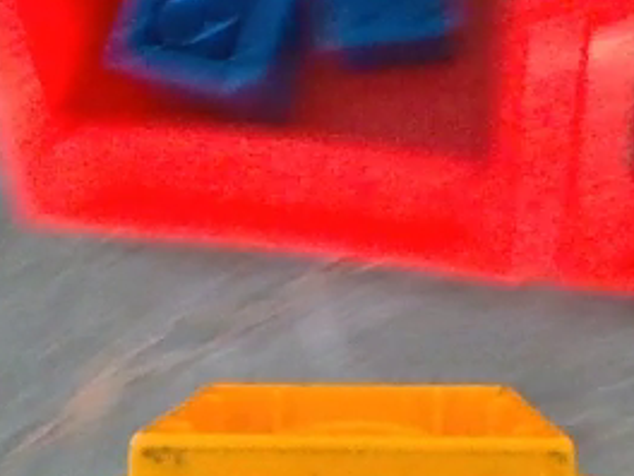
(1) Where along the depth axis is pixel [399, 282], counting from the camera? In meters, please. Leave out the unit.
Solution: 0.233
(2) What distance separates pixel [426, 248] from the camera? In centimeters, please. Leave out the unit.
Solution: 19.9
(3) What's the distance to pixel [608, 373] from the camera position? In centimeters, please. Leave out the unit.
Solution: 21.8
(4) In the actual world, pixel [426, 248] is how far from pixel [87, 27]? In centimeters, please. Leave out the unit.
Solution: 9.4
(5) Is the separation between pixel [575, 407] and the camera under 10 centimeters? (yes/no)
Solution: No
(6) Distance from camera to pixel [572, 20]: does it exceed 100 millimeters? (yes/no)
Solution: Yes
